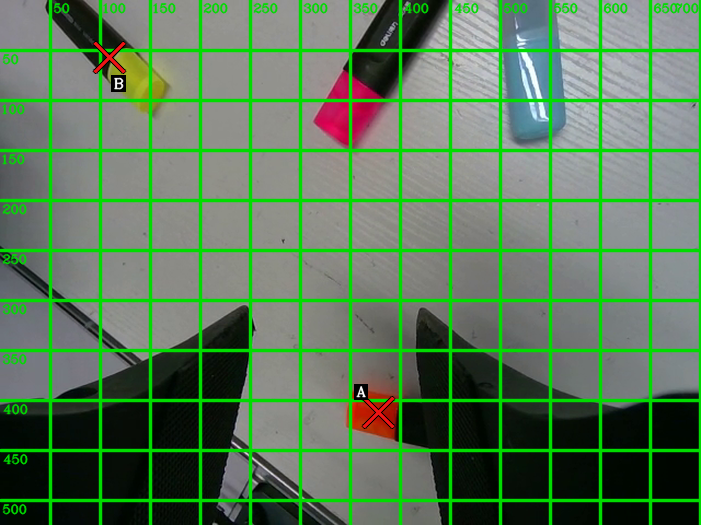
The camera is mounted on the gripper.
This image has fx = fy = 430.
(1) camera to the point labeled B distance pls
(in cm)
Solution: 27.2
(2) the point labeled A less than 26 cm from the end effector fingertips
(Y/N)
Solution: Y
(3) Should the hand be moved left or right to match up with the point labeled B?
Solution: left
